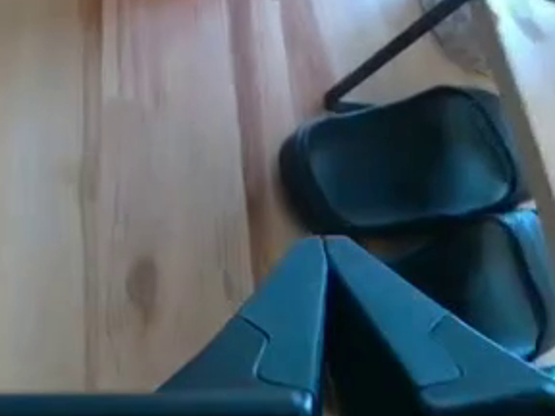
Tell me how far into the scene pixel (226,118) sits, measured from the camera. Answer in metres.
Around 0.398 m.

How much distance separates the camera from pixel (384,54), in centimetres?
Close to 39.0 cm.

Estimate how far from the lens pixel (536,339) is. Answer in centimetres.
Around 42.1 cm.

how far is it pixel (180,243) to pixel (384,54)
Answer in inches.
Roughly 6.8 in.

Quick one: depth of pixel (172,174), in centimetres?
Approximately 36.1 cm.

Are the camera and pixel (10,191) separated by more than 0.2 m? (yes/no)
Yes

